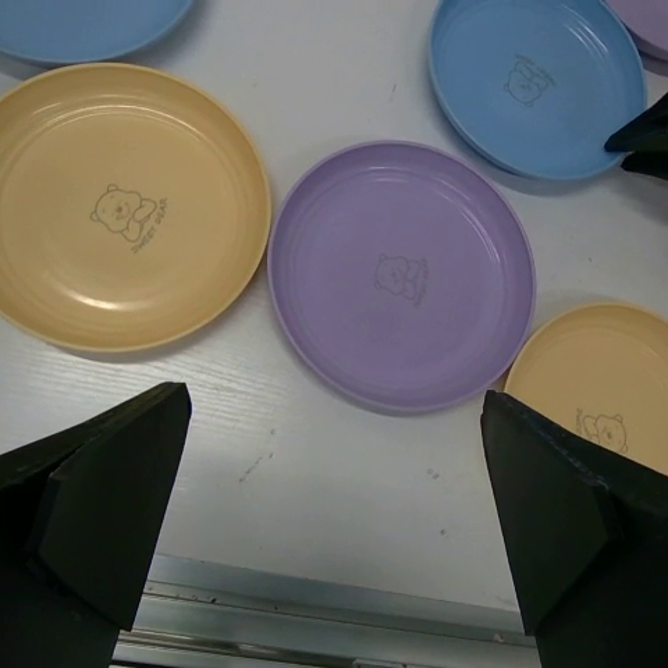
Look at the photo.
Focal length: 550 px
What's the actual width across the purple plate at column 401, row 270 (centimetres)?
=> Just about 20.3 centimetres.
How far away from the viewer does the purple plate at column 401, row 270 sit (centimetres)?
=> Close to 41.2 centimetres.
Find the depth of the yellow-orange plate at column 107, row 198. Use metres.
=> I'd estimate 0.374 metres.
